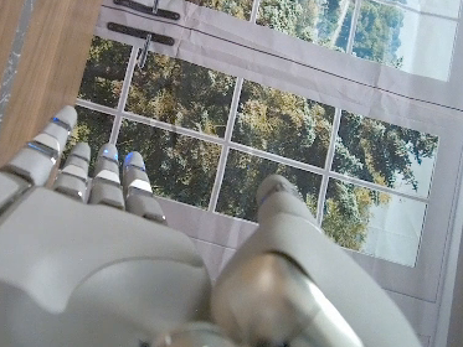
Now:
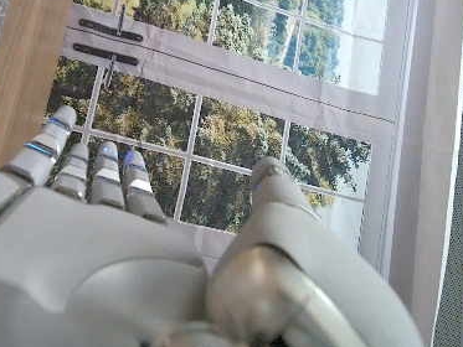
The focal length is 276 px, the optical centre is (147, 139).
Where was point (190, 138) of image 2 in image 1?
[228, 124]
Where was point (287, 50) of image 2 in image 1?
[340, 29]
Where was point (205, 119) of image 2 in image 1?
[245, 104]
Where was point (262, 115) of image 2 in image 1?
[309, 102]
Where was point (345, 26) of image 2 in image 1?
[411, 2]
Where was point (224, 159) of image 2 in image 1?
[264, 147]
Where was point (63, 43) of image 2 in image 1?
[97, 22]
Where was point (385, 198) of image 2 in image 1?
[453, 199]
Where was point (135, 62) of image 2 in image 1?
[171, 42]
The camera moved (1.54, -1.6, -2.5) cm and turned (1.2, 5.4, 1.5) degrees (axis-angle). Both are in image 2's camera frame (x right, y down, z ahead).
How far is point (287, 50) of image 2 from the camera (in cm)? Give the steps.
Match in image 1: (340, 29)
Lens distortion: small, but non-square pixels can throw off triangulation
Estimated depth ≈ 59.6 cm
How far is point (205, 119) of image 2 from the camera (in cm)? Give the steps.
Match in image 1: (245, 104)
Lens distortion: small
Corrected for the turn = (245, 104) rotated by (-1.2, -5.4, -1.5) degrees = (216, 109)
Parallax in x = 216 - 205 = 11 px
Pixels from centre = 216 - 147 = 69 px
Depth = (focal length * move right - pixels from centre * move ahead) / parallax = (276 * 1.54 - 69 * (-2.5)) / 11 = (425.04 - (-172.5)) / 11 = 597.54 / 11 = 54.3 cm
